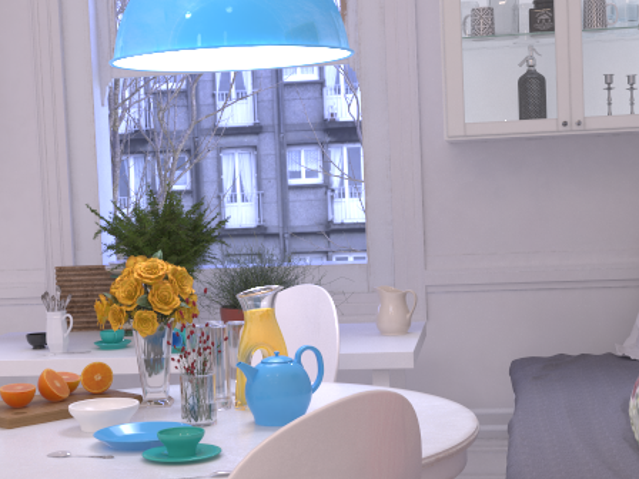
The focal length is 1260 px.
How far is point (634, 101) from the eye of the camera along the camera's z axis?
4.14m

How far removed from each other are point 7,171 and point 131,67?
6.40 feet

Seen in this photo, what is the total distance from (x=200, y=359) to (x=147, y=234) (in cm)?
157

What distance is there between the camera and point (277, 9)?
8.86 feet

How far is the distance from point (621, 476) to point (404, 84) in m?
2.27

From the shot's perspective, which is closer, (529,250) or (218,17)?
(218,17)

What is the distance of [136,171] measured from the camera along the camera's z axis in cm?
821

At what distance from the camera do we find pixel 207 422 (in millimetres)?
2590

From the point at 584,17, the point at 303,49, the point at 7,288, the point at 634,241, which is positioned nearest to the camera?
the point at 303,49

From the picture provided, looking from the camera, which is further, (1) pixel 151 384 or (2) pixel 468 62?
(2) pixel 468 62

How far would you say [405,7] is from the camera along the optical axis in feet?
15.1

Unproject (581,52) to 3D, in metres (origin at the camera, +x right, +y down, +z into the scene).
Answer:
(0.85, -0.61, 4.15)

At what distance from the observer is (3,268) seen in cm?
486

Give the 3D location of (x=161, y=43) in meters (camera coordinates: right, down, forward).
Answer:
(-0.34, -0.42, 2.70)

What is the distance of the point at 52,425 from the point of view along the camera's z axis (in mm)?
2667

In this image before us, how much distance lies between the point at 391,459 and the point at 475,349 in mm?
2936

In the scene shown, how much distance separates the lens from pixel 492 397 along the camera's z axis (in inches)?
183

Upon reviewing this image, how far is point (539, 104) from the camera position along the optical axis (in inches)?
164

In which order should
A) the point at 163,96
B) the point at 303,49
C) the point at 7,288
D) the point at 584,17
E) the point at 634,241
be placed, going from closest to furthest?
the point at 303,49 < the point at 584,17 < the point at 634,241 < the point at 7,288 < the point at 163,96

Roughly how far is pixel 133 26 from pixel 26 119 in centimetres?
217

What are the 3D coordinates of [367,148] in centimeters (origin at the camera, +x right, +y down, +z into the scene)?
(18, -33, 469)

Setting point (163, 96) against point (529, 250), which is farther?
point (163, 96)

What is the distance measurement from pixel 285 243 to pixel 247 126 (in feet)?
2.58
